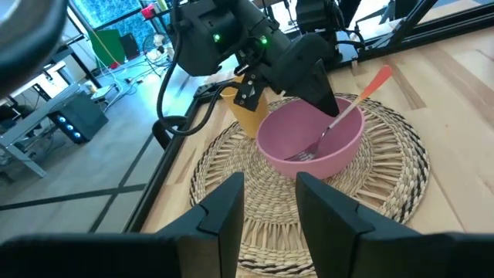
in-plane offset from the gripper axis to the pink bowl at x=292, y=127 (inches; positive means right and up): +2.5, -2.6
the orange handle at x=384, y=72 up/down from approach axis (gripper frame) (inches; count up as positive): +1.1
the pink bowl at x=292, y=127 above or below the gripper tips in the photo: above
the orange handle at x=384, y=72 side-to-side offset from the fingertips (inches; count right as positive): +6.6
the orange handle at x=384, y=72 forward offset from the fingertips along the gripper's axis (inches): 9.5
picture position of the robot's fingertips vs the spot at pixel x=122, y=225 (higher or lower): higher
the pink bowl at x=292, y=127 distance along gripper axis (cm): 31.2
